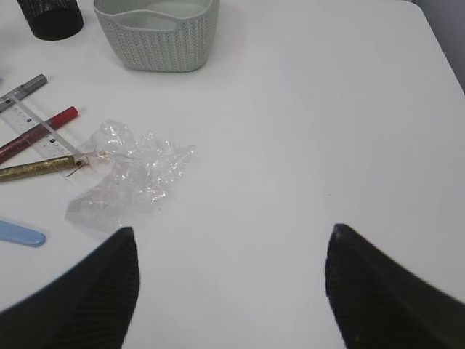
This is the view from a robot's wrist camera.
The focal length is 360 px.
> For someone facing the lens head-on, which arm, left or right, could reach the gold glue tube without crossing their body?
Right.
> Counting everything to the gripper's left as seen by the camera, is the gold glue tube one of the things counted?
Yes.
